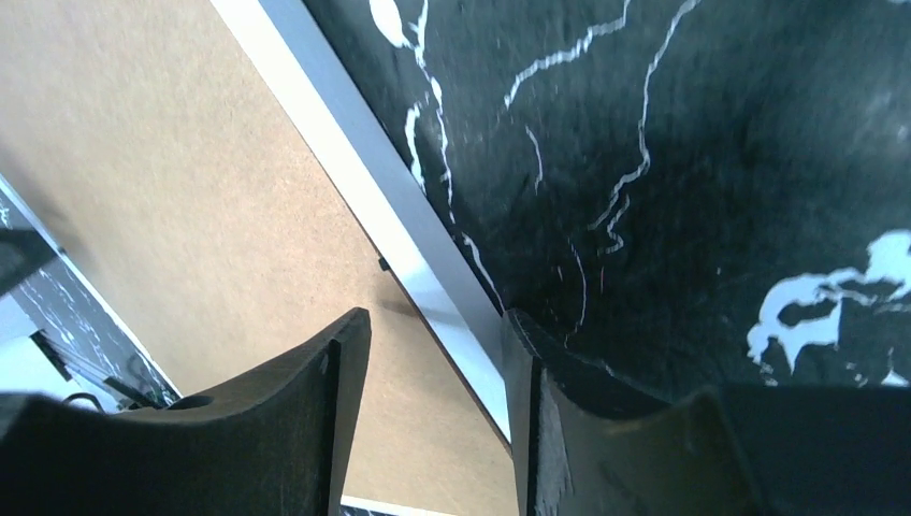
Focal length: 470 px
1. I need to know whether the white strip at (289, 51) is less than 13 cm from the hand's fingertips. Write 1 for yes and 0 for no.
1
